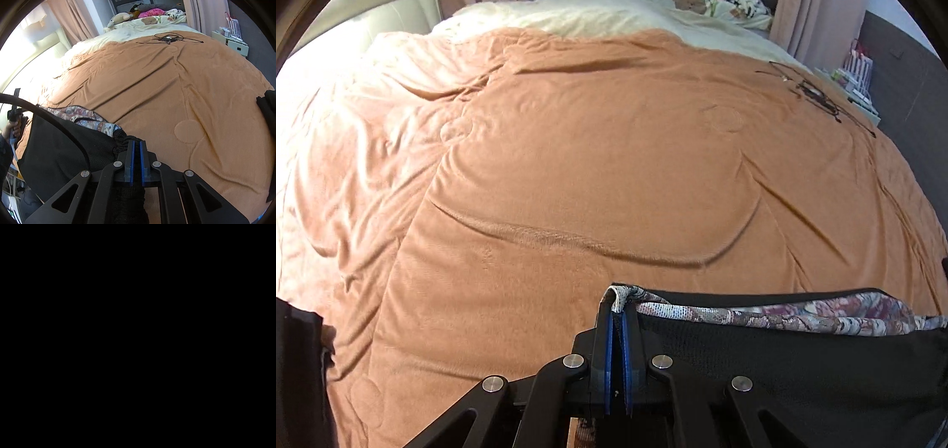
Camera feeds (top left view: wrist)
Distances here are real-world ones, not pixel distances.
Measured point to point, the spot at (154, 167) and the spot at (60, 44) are 176.0 cm apart.
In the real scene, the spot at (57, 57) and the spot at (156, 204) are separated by 168.5 cm, point to point.
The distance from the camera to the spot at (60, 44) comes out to 96.3 cm.
